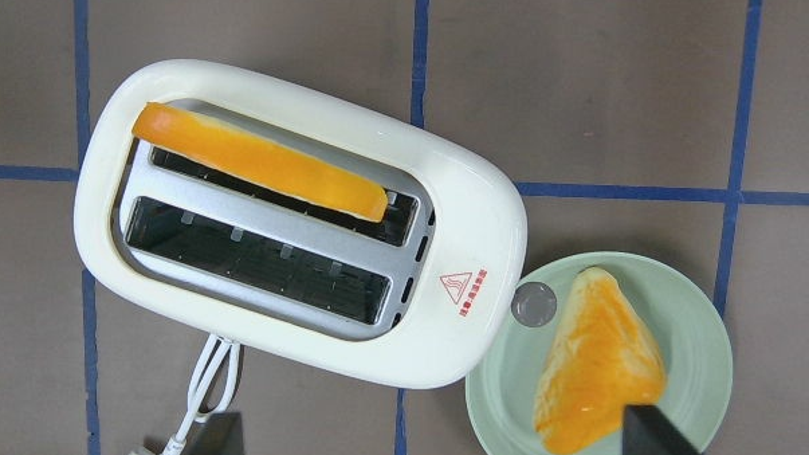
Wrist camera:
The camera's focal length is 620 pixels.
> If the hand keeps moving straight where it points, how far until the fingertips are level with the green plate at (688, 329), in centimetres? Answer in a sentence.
I'd say 30.6 cm.
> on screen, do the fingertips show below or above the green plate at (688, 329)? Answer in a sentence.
In the shot, the fingertips are below the green plate at (688, 329).
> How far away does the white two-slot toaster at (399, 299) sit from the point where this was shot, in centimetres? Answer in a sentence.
It's about 31.0 cm away.
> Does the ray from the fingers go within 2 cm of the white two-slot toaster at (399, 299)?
Yes
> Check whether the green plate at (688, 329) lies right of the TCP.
Yes
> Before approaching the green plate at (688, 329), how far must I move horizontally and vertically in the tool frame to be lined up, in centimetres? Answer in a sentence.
Move 22.0 cm right and 7.2 cm down.
